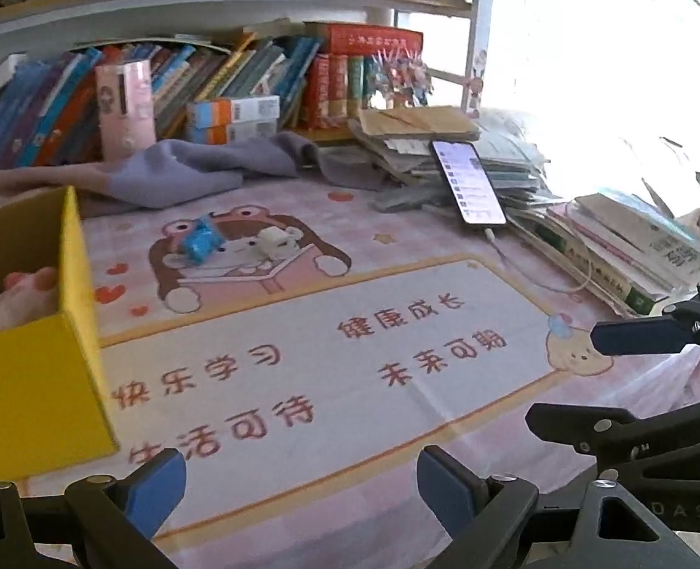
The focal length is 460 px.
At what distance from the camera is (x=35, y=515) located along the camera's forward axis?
6.9 centimetres

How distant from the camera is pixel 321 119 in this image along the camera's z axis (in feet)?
2.743

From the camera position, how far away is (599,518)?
7.1 cm

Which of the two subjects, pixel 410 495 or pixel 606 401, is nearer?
pixel 410 495

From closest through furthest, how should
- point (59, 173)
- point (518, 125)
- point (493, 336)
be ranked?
point (493, 336) → point (59, 173) → point (518, 125)

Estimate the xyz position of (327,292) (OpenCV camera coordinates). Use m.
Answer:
(-0.022, 0.008, 0.446)

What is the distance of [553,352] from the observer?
1.330ft

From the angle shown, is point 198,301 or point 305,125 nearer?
point 198,301

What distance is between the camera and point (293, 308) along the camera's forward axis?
16.51 inches

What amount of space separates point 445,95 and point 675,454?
0.916 meters

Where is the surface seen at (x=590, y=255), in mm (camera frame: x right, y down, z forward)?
(305, -44, 527)

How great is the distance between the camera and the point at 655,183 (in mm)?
1435

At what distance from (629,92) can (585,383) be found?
5.476 ft

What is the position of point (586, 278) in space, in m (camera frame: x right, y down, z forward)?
(0.290, -0.016, 0.512)

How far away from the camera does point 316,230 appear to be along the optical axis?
1.839ft

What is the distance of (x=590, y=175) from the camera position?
107.7cm

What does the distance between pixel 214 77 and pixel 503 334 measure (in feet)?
1.960

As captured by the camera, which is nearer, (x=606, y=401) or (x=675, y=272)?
(x=606, y=401)

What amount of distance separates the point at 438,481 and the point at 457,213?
515mm

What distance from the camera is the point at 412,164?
0.655m

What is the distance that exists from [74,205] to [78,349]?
199mm

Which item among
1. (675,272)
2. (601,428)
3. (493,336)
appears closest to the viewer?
(601,428)

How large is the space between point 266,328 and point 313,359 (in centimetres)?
5.5
